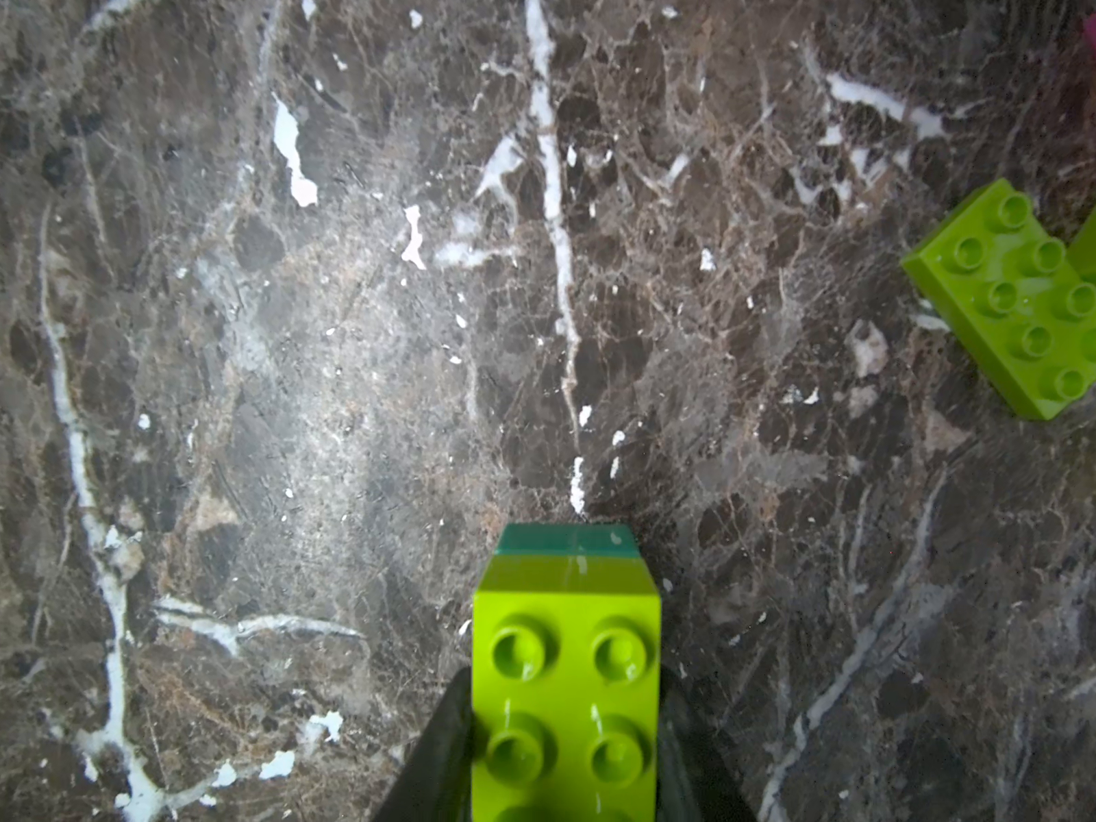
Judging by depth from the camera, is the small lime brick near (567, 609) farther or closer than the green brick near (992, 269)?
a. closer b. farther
a.
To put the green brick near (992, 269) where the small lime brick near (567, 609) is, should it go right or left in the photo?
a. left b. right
a.
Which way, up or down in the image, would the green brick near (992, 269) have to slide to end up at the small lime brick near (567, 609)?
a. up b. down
b.
